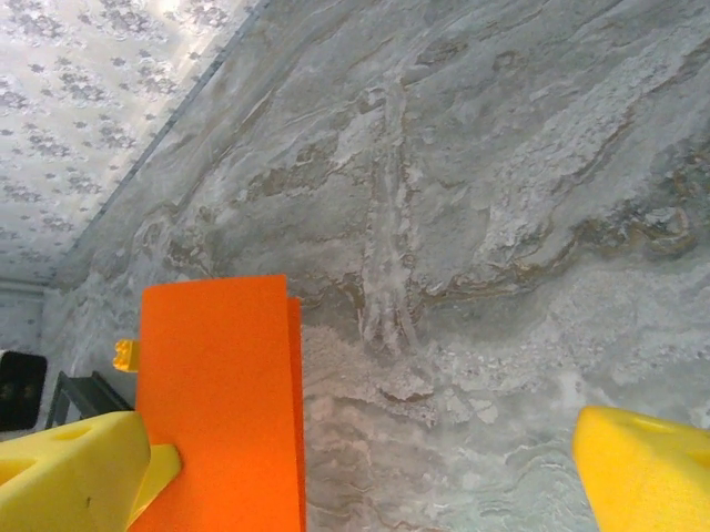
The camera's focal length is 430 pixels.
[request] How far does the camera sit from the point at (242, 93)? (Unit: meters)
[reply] 0.464 meters
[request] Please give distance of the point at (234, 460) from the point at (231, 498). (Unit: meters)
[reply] 0.018 meters
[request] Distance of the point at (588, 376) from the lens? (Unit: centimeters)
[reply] 20.5 centimeters
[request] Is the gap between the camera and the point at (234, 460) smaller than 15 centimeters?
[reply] No
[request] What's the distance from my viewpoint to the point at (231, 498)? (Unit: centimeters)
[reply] 20.9 centimeters
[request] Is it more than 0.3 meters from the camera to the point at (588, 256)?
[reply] No
